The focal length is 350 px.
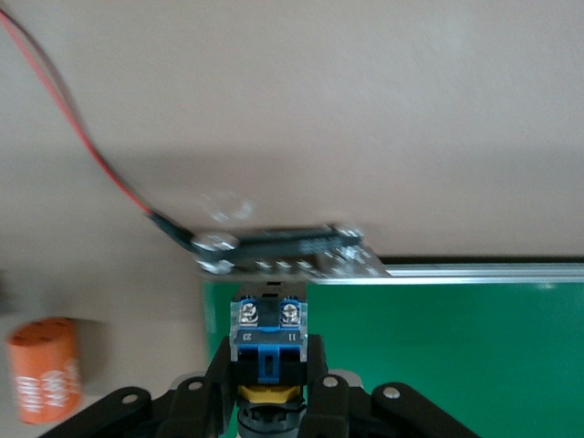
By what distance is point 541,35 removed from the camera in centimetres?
27.4

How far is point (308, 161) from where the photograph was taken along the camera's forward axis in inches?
11.53

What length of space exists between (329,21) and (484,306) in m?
0.241

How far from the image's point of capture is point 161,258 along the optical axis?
0.311 meters

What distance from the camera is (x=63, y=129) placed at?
0.276m

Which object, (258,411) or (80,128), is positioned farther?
(80,128)

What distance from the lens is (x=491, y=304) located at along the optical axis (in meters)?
0.260

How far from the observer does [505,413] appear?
11.32 inches

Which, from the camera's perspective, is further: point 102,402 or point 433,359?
point 433,359

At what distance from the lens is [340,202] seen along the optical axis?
304mm

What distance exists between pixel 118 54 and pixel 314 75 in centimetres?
14.8

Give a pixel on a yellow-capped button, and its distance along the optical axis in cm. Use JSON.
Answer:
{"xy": [268, 329], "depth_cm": 13.3}

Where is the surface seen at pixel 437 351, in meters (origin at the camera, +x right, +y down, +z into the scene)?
(0.109, 0.098, 0.269)

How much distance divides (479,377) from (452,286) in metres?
0.086

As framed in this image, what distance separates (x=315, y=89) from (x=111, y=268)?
0.763 ft

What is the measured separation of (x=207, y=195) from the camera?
297 millimetres

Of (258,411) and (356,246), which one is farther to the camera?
(356,246)

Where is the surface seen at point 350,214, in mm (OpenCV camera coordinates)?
(49, -7, 308)
